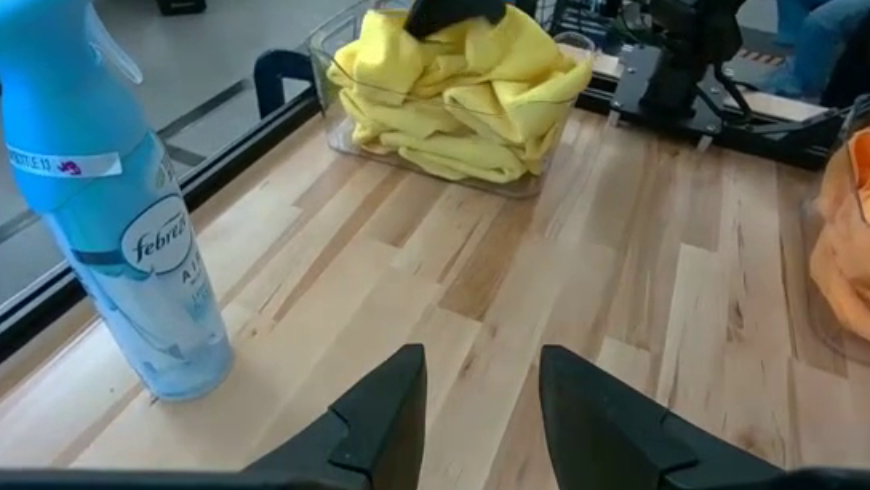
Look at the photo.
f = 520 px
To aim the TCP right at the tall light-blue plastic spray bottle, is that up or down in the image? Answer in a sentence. From the wrist cam's viewpoint, getting the tool on the tall light-blue plastic spray bottle means going up.
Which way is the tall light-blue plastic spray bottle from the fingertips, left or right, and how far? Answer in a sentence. The sideways correction needed to align the end effector with the tall light-blue plastic spray bottle is 152 mm to the left.
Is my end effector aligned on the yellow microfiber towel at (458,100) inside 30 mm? no
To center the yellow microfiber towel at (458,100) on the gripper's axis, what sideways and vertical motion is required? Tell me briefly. You'd move 3 mm to the right and 50 mm up.
